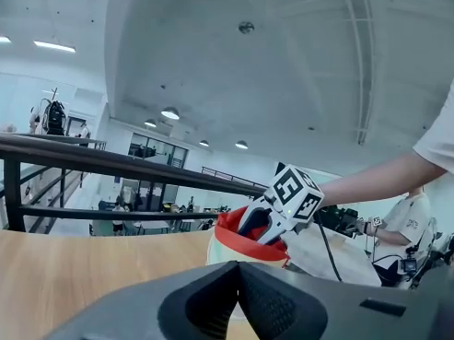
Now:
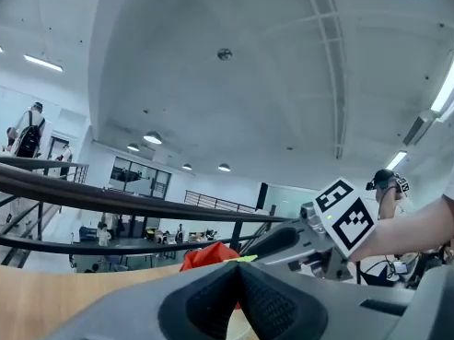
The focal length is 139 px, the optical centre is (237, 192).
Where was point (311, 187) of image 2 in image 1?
[330, 171]
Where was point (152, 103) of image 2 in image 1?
[169, 79]
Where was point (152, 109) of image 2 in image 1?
[169, 83]
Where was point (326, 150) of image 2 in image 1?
[348, 134]
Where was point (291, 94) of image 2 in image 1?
[315, 72]
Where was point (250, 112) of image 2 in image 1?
[272, 89]
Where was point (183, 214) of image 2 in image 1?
[207, 184]
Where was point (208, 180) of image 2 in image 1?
[225, 157]
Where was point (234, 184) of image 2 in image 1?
[250, 162]
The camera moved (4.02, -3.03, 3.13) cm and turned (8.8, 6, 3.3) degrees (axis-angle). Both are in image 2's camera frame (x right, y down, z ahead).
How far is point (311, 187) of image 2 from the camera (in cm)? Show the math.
In image 1: (330, 171)
Lens distortion: too large to triangulate
Depth ≈ 492.4 cm
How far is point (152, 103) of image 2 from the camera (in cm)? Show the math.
In image 1: (169, 79)
Lens distortion: too large to triangulate
Depth ≈ 322.5 cm
